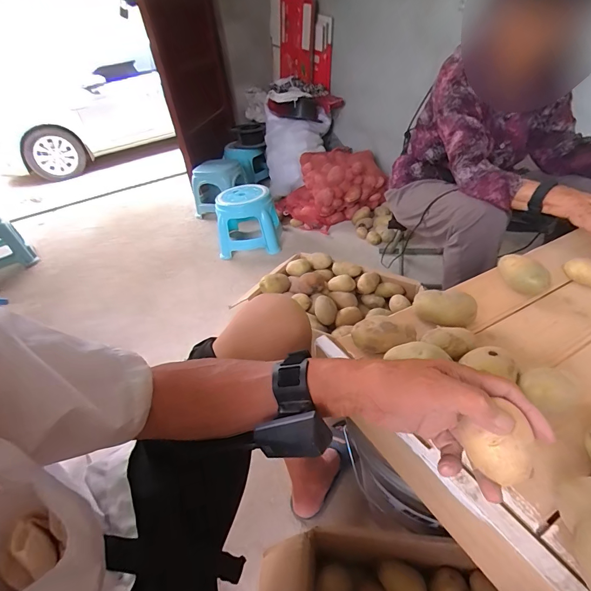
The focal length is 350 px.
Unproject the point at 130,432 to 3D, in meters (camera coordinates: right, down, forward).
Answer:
(-0.161, 0.133, 0.337)

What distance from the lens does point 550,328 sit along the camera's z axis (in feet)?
1.685

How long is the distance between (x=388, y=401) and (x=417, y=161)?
0.896 m

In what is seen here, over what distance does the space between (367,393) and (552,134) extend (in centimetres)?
93.9

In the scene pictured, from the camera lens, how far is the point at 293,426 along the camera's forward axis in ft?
1.014

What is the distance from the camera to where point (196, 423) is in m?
0.367

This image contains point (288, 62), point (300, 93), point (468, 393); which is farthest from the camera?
point (288, 62)

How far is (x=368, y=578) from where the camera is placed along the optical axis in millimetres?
529

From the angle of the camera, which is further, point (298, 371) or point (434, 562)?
point (434, 562)

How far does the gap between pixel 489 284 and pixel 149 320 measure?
1.198 m

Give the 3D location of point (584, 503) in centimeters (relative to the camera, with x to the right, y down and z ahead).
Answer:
(23.8, 17.1, 28.4)

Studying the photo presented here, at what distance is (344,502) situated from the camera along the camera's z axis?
0.728 metres

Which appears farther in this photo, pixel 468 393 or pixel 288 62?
pixel 288 62

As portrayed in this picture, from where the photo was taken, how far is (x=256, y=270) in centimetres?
153.3

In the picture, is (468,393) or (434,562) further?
(434,562)

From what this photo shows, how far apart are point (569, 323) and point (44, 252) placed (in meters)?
2.492

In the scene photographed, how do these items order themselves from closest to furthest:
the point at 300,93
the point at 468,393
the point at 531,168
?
1. the point at 468,393
2. the point at 531,168
3. the point at 300,93

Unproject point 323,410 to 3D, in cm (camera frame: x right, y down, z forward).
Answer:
(2.7, 11.1, 33.3)

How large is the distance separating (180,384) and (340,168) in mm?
1444

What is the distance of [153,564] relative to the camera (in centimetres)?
37.7

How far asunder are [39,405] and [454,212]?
84.2cm

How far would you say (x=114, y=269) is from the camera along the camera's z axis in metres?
1.682

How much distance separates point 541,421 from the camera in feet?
0.924
